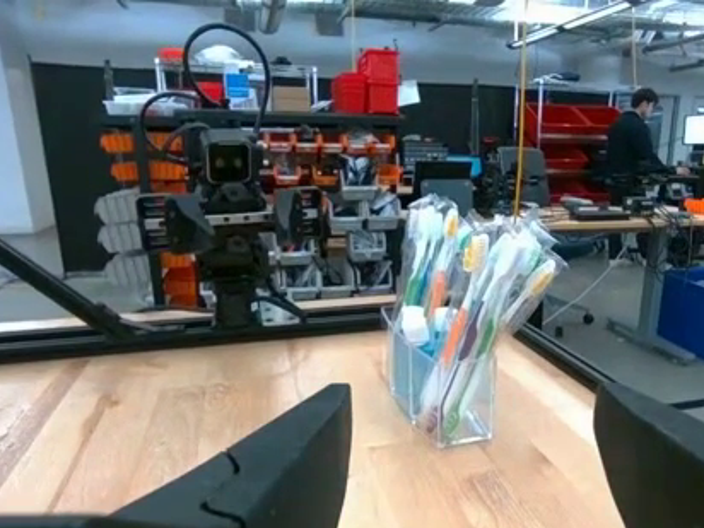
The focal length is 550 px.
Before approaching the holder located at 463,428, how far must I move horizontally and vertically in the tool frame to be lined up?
Move the gripper 0.028 m right and 0.212 m down.
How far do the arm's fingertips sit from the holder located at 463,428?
About 0.387 m from the holder located at 463,428.
